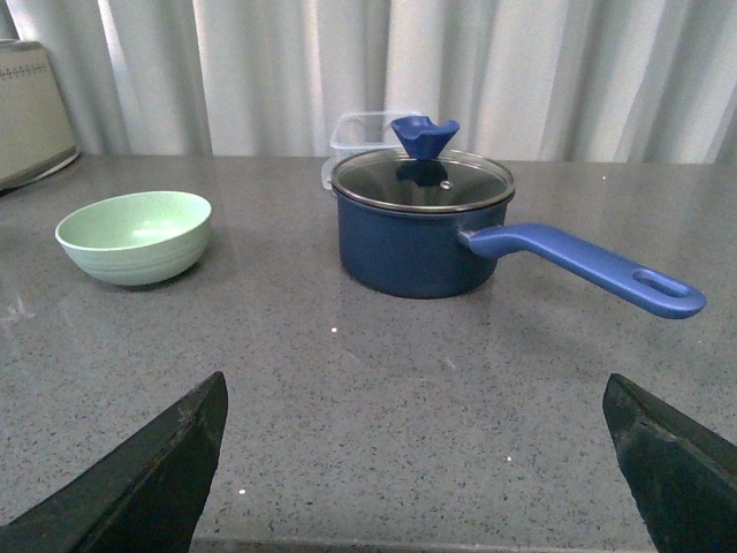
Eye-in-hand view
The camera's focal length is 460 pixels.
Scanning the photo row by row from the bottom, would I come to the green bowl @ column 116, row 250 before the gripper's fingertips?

No.

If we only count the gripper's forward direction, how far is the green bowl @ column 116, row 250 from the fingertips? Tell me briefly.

26.5 cm more.

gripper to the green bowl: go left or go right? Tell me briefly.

Left, judging by the image.

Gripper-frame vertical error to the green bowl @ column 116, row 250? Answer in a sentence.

It's 9.7 cm down.

